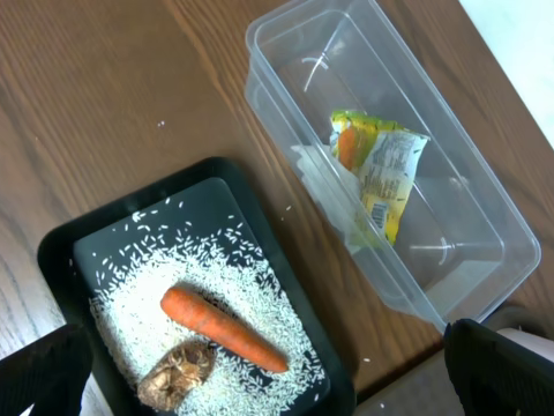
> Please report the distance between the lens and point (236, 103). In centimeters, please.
Close to 40.5 cm.
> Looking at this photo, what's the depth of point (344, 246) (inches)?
About 16.1 in from the camera.
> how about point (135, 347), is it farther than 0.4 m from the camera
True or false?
False
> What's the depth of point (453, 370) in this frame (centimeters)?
About 9.5 cm.
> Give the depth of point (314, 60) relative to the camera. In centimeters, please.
That's 43.4 cm.
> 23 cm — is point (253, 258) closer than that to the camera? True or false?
False
